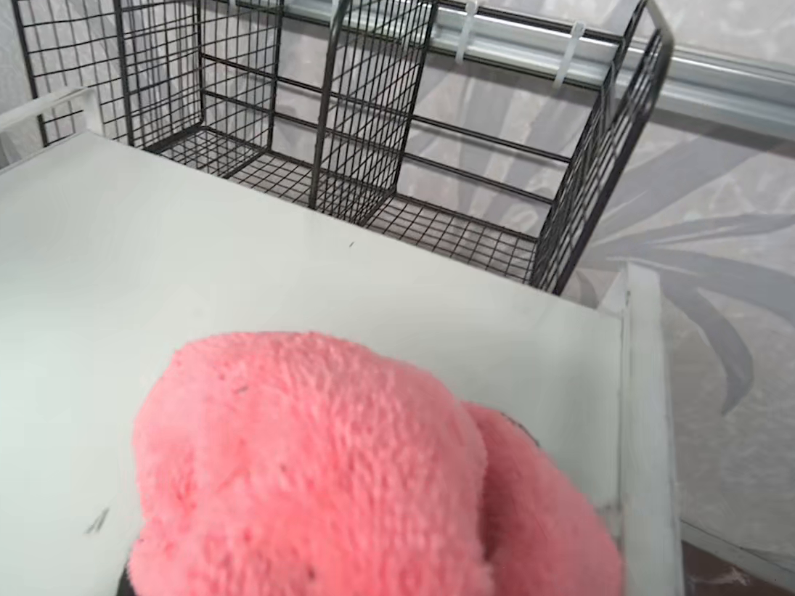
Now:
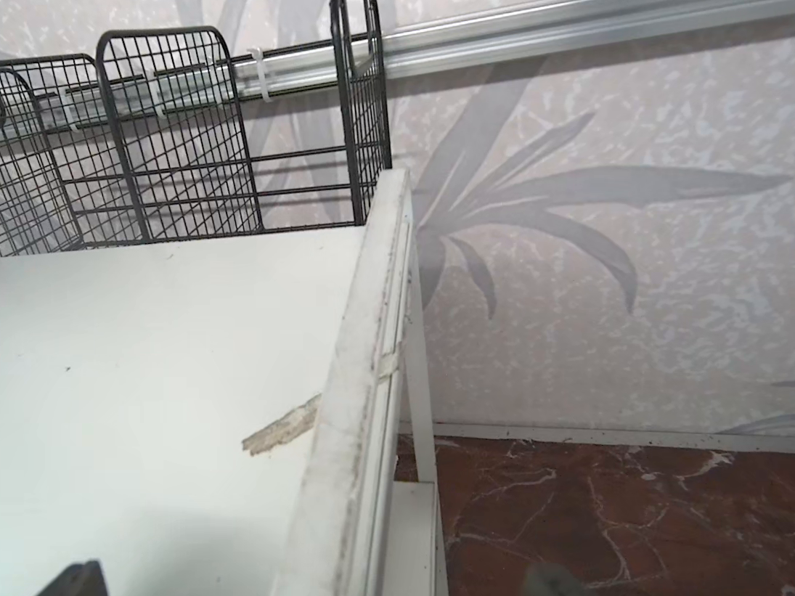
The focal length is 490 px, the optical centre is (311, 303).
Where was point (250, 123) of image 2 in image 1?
[426, 73]
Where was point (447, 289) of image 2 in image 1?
hidden
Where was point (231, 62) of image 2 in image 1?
[436, 3]
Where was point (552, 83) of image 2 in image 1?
[781, 168]
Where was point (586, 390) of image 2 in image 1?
hidden
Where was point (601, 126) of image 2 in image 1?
out of view
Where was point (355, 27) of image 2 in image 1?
[589, 13]
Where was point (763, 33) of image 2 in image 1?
out of view
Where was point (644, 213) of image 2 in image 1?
out of view
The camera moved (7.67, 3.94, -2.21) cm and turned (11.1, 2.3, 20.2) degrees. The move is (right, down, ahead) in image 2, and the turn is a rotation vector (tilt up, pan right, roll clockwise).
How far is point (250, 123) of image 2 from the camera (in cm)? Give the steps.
Match in image 1: (426, 73)
Lens distortion: small, but non-square pixels can throw off triangulation
Estimated depth ≈ 45.8 cm
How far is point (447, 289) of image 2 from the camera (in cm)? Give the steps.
Match in image 1: hidden, so can't triangulate
Estimated depth ≈ 50.6 cm
